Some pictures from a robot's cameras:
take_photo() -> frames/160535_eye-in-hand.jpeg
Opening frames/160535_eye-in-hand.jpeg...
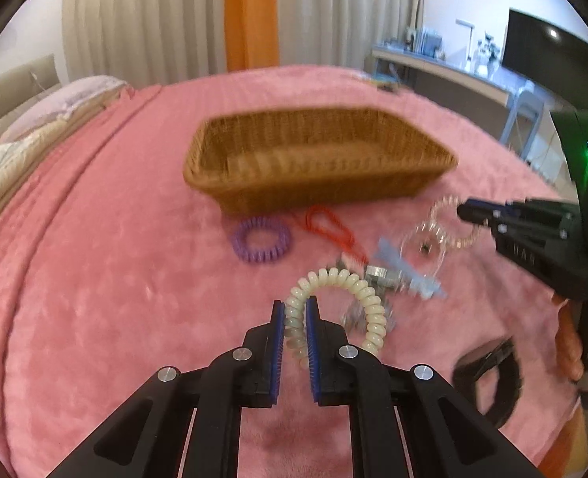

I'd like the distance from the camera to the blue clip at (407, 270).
Approximately 7.3in.
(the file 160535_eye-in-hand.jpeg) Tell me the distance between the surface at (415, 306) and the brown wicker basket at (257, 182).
~6.0in
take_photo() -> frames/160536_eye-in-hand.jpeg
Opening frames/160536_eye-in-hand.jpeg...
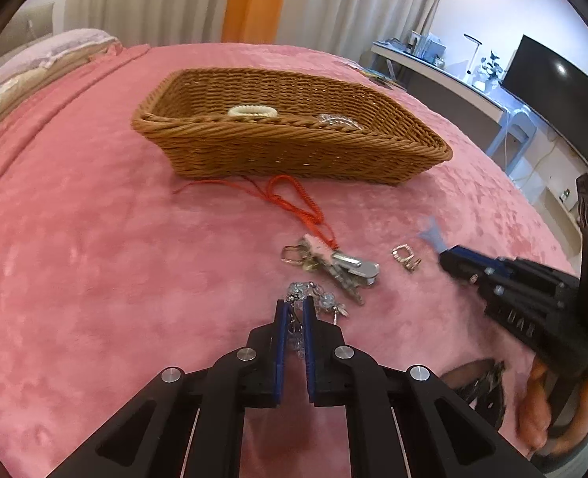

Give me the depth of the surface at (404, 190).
Close to 9.1in.
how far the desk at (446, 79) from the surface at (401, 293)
My estimate is 61.3in.
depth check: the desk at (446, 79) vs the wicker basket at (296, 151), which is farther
That's the desk.
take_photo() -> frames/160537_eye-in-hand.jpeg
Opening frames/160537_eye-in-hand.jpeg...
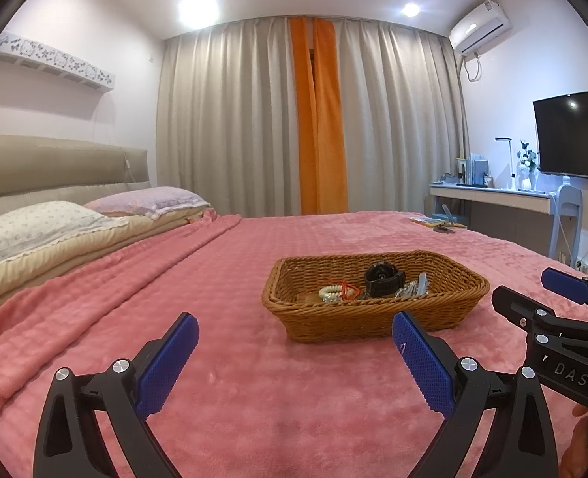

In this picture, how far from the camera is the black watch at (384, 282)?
It's roughly 12.6in from the lens.
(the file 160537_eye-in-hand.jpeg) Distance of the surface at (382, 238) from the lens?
Around 29.5in.
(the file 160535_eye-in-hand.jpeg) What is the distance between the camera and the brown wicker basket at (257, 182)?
Roughly 6.9in from the viewpoint.
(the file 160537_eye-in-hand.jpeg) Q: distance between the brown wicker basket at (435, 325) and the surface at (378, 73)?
approx 94.8in
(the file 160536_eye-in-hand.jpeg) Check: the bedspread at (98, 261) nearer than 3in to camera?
no
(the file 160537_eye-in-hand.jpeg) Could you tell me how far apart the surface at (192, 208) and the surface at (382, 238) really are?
roughly 39.2in
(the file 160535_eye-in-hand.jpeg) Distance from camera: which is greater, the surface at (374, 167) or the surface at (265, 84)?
That's the surface at (265, 84).
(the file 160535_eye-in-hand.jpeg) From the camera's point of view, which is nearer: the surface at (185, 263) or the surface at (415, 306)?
The surface at (415, 306) is nearer the lens.
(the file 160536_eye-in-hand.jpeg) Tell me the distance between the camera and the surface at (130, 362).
I'd say 3.5in.
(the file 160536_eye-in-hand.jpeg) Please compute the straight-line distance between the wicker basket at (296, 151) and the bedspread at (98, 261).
It's about 6.3in.
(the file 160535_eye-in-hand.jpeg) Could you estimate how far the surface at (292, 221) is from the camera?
Estimated at 9.0in.
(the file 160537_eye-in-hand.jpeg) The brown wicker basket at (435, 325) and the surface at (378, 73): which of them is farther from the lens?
I'd go with the surface at (378, 73).
